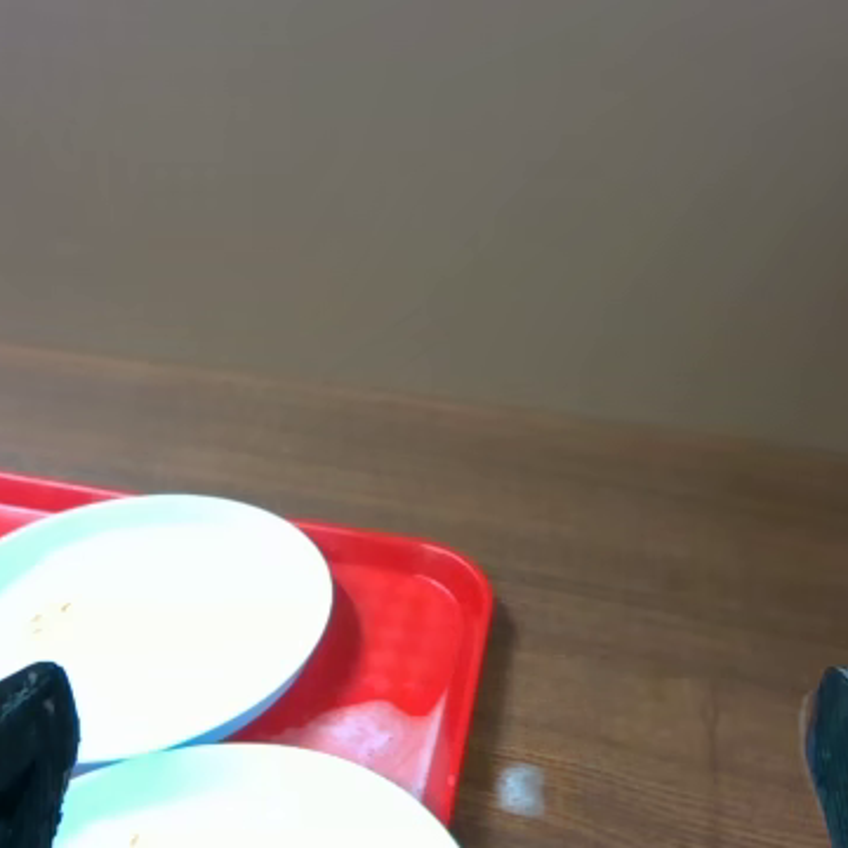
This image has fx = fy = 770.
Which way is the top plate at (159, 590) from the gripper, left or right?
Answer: left
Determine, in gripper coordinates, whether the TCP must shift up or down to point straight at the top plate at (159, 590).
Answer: down
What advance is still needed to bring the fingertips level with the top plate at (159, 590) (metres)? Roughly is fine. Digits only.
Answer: 0.25
